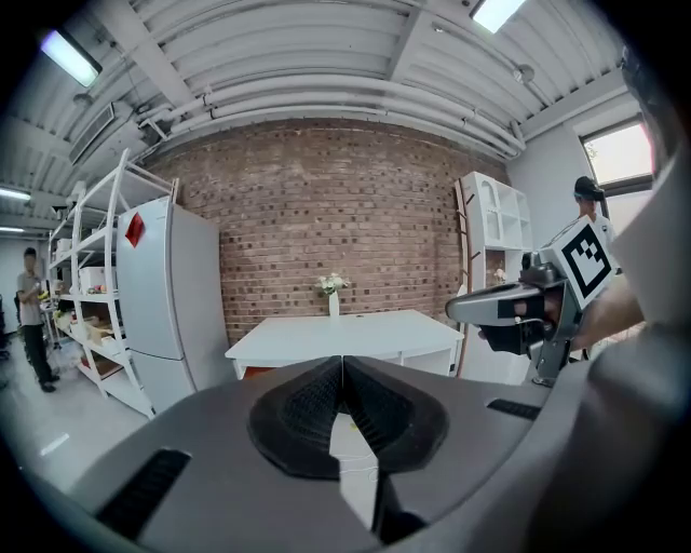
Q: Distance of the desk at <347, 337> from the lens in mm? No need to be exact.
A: 886
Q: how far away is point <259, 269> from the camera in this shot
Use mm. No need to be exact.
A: 1206
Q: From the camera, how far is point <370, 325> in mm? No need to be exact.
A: 1054
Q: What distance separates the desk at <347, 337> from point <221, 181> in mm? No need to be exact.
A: 1628
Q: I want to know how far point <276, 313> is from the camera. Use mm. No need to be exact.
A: 1241
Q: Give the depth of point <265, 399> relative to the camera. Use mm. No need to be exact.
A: 53
